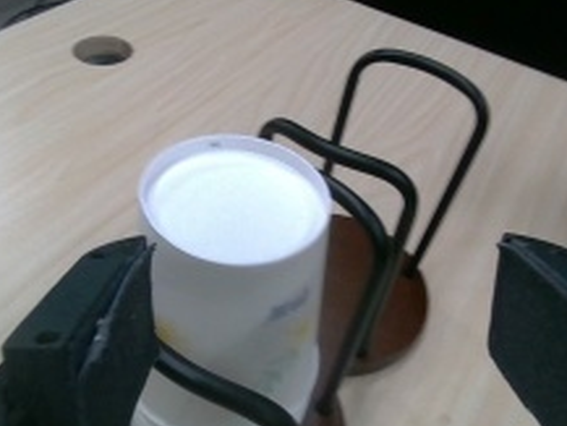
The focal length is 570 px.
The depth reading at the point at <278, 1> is 58.3cm.
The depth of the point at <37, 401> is 6.6cm.
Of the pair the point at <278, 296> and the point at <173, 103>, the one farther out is the point at <173, 103>.
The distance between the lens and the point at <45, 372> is 6.5cm.
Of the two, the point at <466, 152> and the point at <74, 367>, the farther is the point at <466, 152>.
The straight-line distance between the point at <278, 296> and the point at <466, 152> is 15.1cm.
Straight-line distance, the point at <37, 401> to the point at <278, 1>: 56.8cm.
